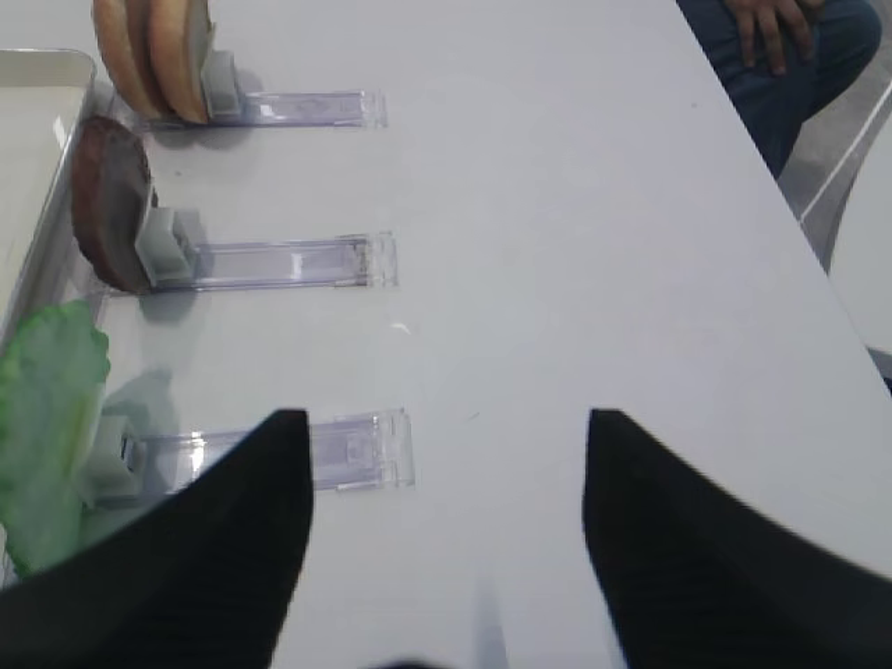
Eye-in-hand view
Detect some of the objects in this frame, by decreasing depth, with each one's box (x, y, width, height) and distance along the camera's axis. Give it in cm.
- clear plastic rail: [112, 91, 275, 40]; 50.2 cm
- white tray: [0, 50, 95, 300]; 49.3 cm
- clear plastic rail: [153, 233, 244, 60]; 41.8 cm
- toy bread slice: [149, 0, 63, 124]; 40.9 cm
- toy bread slice: [92, 0, 79, 118]; 40.7 cm
- clear plastic rail: [96, 410, 319, 100]; 34.3 cm
- toy bread slice: [72, 117, 81, 177]; 33.5 cm
- green toy lettuce: [0, 301, 110, 276]; 27.1 cm

